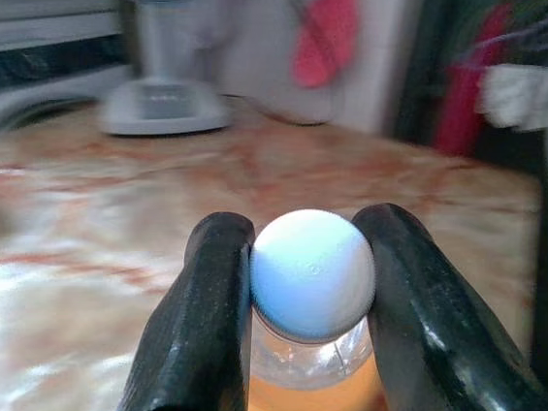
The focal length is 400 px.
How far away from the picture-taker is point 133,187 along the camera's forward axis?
1.881 ft

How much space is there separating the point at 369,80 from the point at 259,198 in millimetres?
451

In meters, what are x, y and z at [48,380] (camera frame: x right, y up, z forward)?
(-0.187, -0.146, 0.324)

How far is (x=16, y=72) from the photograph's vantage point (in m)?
0.855

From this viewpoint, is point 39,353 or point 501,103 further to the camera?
point 501,103

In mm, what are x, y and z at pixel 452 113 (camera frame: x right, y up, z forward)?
(354, 182, 767)

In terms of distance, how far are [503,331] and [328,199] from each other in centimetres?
51.3

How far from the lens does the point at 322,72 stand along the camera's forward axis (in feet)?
2.736

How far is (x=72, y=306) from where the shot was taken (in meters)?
0.388

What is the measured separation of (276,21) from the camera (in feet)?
2.875

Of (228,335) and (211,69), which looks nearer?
(228,335)

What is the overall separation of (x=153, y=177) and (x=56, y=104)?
1.617ft

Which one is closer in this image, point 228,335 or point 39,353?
point 228,335

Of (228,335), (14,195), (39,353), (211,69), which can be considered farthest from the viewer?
(211,69)

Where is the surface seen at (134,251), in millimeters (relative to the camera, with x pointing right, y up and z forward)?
(-164, -54, 460)

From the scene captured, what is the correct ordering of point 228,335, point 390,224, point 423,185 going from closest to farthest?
point 228,335
point 390,224
point 423,185

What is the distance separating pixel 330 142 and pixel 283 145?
9.6 cm

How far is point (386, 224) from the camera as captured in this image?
0.089 metres

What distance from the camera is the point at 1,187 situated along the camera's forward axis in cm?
55.8

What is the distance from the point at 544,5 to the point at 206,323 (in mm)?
845

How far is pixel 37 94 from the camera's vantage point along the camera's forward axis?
2.883 ft

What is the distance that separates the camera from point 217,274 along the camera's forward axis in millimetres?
73

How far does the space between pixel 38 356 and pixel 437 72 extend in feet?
2.814
